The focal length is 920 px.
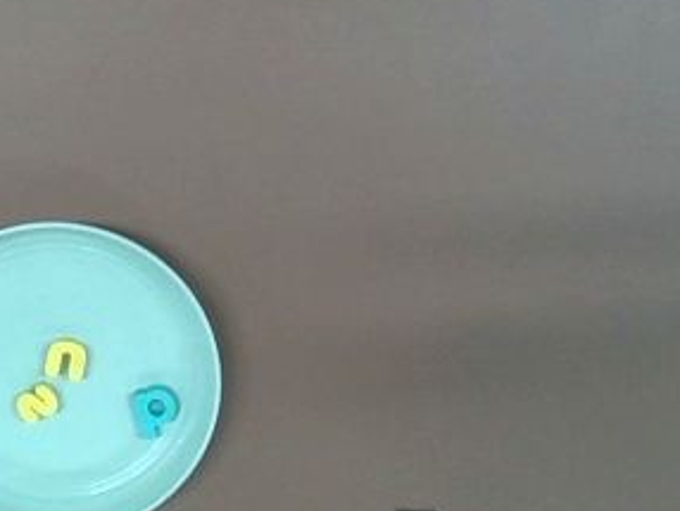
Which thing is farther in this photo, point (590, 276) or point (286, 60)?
point (590, 276)

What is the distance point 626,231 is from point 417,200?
0.440 feet

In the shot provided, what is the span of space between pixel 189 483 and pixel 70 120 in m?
0.24

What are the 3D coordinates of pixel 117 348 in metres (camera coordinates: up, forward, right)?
(-0.057, 0.554, -0.136)

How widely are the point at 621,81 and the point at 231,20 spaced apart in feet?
0.79

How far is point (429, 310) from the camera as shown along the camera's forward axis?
0.59 metres

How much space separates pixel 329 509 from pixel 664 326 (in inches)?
9.54

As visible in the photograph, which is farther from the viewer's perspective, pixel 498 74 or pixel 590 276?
pixel 590 276

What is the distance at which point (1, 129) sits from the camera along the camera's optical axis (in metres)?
0.52

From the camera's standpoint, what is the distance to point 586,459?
634 mm

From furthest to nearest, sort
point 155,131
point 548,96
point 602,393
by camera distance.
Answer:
1. point 602,393
2. point 548,96
3. point 155,131

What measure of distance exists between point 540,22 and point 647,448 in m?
0.28

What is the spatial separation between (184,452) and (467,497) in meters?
0.19

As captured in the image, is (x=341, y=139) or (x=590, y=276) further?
(x=590, y=276)

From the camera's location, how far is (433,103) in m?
0.56

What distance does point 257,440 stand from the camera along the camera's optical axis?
1.935 feet

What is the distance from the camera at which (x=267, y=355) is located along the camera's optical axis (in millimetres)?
579

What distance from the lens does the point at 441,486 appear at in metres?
0.62

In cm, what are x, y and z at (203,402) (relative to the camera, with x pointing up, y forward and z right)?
(-8.9, 55.8, -8.4)

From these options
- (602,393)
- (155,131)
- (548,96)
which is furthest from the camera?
(602,393)

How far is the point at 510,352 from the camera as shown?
60.8cm

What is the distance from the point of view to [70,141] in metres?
0.53

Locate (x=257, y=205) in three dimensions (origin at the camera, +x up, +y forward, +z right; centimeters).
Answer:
(3.1, 55.8, -5.1)
